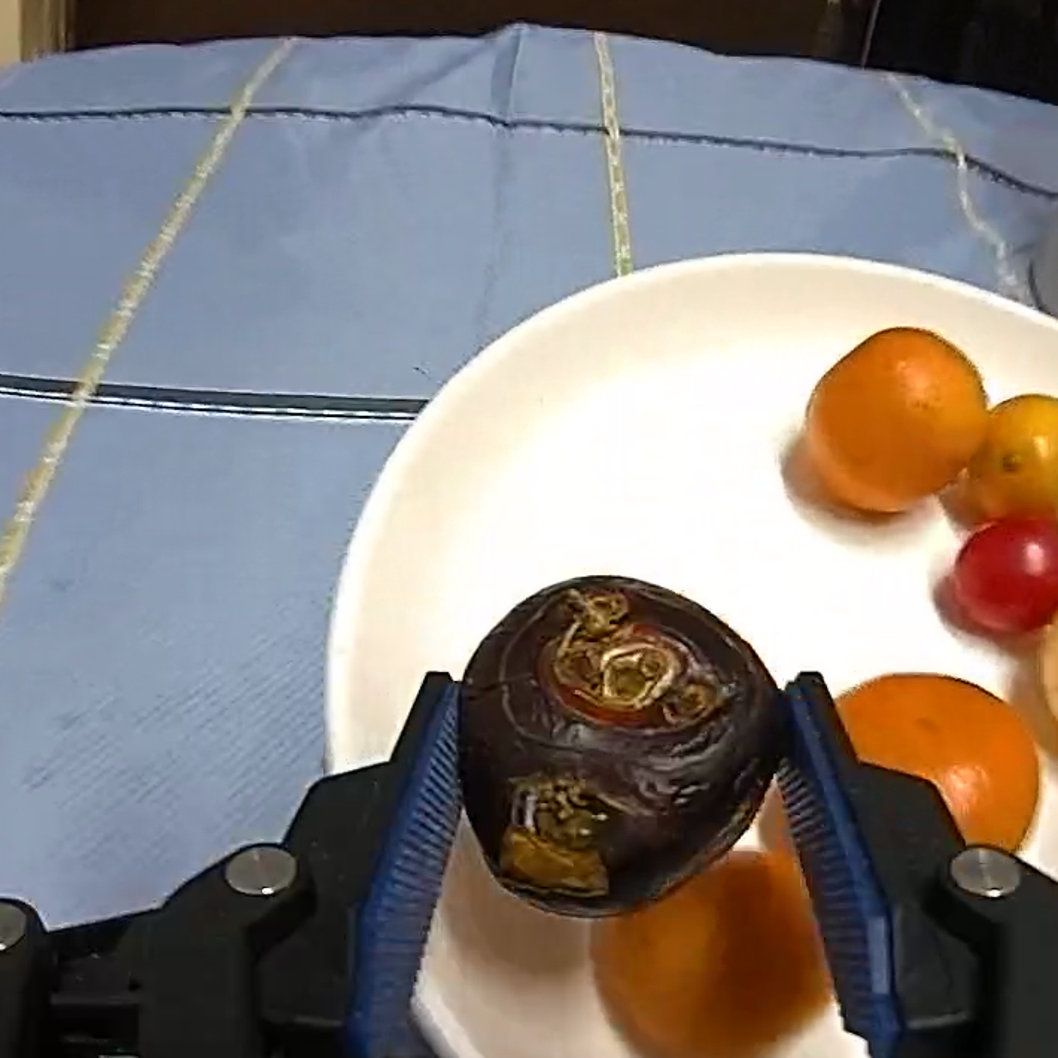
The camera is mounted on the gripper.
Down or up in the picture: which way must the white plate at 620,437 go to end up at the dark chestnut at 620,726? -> down
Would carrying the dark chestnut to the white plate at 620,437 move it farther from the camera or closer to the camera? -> farther
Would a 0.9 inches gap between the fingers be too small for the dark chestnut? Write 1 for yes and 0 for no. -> 1
